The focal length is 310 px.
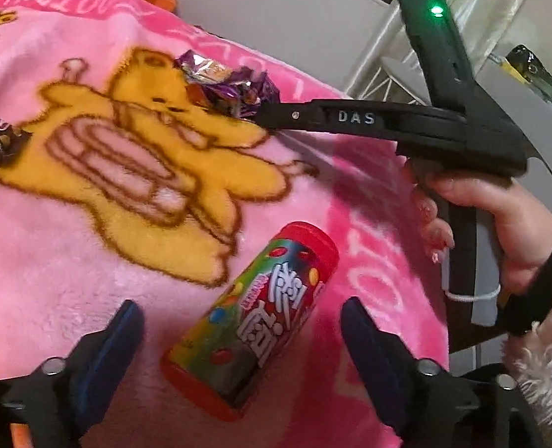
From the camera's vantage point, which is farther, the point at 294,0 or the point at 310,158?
the point at 294,0

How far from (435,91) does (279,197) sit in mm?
112

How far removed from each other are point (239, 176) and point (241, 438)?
0.477ft

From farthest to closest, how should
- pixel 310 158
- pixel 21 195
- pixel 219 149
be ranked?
pixel 310 158 > pixel 219 149 > pixel 21 195

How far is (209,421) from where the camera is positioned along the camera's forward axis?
9.5 cm

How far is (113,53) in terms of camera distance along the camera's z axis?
20.4 centimetres

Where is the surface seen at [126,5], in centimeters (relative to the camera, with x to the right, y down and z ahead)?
(-15.2, -24.2, 23.9)

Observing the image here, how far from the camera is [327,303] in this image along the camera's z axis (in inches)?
5.94

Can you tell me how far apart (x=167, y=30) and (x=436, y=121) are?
26.7 cm

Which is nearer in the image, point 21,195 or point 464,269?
point 21,195

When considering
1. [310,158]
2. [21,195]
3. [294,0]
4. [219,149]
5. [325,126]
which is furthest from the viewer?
[294,0]

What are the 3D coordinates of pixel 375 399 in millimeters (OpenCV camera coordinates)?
(33, 54, 80)

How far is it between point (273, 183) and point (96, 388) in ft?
0.508

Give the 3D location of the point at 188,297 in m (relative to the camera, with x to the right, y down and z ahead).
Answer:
(-0.037, 0.031, 0.123)

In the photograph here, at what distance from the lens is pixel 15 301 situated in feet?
0.264

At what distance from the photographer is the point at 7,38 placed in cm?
18.0

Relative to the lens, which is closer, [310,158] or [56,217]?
[56,217]

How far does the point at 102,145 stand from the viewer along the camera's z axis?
151mm

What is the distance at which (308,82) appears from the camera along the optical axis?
1.036 feet

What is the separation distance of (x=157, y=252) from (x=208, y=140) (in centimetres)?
9.5

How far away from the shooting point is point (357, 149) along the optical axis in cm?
27.6

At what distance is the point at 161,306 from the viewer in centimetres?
11.4

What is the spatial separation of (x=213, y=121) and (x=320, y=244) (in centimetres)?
12.8
